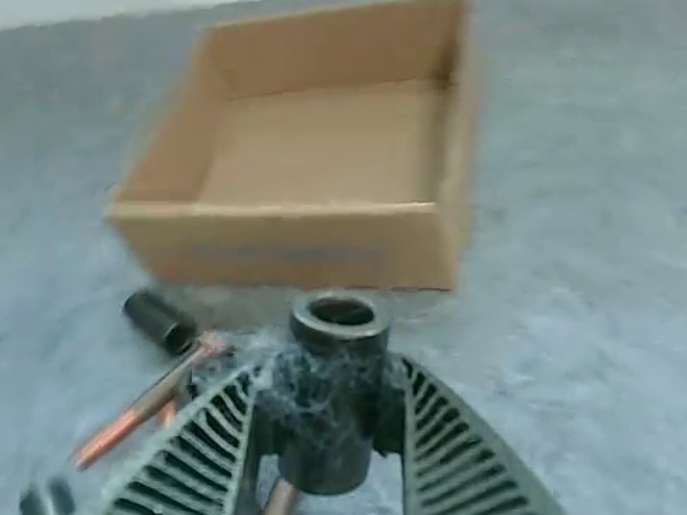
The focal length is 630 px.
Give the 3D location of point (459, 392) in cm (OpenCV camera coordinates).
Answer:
(4.4, 5.2, 24.2)

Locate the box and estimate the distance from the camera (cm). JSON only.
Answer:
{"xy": [309, 151], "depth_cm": 35.6}

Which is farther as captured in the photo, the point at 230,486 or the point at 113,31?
the point at 113,31

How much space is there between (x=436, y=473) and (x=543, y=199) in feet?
0.71

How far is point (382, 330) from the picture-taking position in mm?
110

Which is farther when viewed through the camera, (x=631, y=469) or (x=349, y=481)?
(x=631, y=469)

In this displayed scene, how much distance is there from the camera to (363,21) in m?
0.34

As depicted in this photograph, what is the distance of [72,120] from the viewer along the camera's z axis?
17.92 inches

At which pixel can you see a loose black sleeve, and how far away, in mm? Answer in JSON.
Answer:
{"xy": [162, 320], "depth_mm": 289}

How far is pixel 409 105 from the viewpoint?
0.36 meters

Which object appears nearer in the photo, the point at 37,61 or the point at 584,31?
the point at 584,31

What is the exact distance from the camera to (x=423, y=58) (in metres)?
0.35

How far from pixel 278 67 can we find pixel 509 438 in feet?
0.83

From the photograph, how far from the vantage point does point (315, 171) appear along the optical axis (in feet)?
1.13

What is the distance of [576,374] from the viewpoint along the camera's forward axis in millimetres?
233

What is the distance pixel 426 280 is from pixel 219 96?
18.5cm

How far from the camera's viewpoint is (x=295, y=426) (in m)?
0.11

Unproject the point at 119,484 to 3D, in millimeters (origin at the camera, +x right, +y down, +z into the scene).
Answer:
(-30, 31, 88)

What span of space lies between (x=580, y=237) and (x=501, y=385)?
0.252ft
